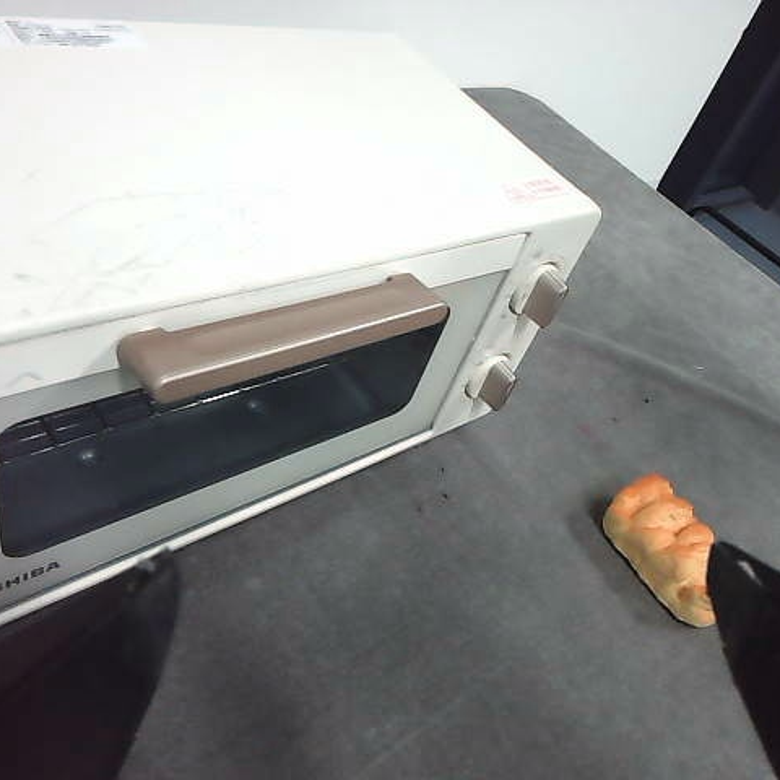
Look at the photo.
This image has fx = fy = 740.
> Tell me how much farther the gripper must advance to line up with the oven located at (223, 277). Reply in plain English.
The along-axis distance from the fingertips to the oven located at (223, 277) works out to 16.1 cm.
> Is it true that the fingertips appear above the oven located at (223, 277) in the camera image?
No.
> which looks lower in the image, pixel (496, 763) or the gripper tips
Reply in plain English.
In the image, pixel (496, 763) appears lower than the gripper tips.
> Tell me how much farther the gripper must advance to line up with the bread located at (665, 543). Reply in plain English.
The along-axis distance from the fingertips to the bread located at (665, 543) works out to 32.2 cm.
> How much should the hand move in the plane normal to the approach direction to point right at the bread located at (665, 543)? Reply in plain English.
To line the gripper up with the bread located at (665, 543) in its own frame, it should move 14.5 cm right and 19.8 cm down.
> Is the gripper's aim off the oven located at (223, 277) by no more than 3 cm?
No
